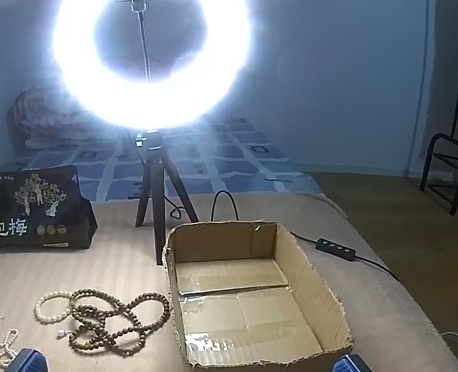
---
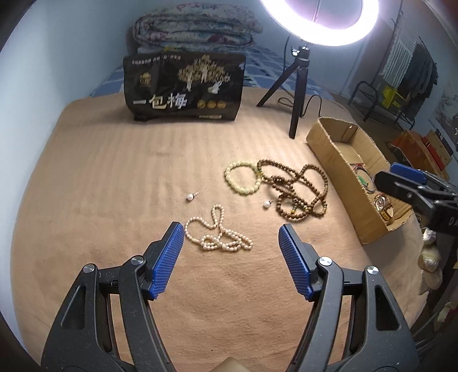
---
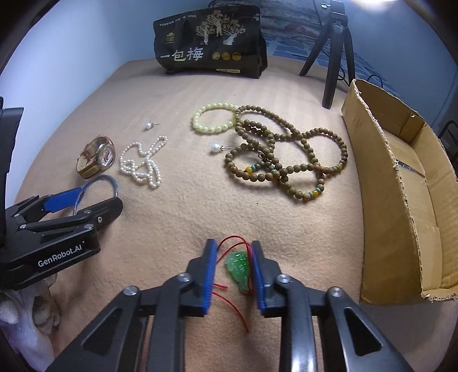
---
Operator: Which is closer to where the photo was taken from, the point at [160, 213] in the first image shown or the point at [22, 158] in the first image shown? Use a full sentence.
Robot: Of the point at [160, 213] in the first image shown and the point at [22, 158] in the first image shown, the one in front from the camera's view is the point at [160, 213] in the first image shown.
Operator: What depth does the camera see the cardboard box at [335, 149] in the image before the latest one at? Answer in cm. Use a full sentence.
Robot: Relative to the camera, the cardboard box at [335, 149] in the image before the latest one sits at a depth of 26.1 centimetres.
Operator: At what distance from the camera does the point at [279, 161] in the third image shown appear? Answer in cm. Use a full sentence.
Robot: The depth at the point at [279, 161] in the third image shown is 16.0 centimetres.
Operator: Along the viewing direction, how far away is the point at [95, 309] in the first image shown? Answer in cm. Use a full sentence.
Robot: The distance between the camera and the point at [95, 309] in the first image shown comes out to 39.2 centimetres.
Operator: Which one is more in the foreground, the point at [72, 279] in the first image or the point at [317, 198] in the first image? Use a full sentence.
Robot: Of the point at [72, 279] in the first image and the point at [317, 198] in the first image, the shallower in depth is the point at [72, 279] in the first image.
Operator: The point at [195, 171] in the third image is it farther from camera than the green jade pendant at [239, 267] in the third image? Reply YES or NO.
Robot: YES
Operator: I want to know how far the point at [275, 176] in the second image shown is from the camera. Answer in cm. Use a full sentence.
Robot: The point at [275, 176] in the second image shown appears at a camera distance of 27.0 centimetres.
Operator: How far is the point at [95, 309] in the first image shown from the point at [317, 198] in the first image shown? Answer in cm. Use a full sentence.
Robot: Taking depth into account, the point at [95, 309] in the first image shown and the point at [317, 198] in the first image shown are 55.7 centimetres apart.
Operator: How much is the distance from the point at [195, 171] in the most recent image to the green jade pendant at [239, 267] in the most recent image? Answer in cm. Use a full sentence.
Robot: The point at [195, 171] in the most recent image and the green jade pendant at [239, 267] in the most recent image sit about 9.3 centimetres from each other.
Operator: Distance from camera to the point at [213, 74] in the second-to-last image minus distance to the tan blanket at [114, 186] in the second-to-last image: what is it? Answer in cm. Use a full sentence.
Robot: Behind the tan blanket at [114, 186] in the second-to-last image, at a greater camera distance, sits the point at [213, 74] in the second-to-last image, by 5.5 centimetres.
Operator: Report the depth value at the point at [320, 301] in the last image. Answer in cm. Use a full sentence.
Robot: The depth at the point at [320, 301] in the last image is 6.1 centimetres.
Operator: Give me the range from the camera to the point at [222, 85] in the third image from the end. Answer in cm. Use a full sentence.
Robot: Relative to the camera, the point at [222, 85] in the third image from the end sits at a depth of 47.2 centimetres.
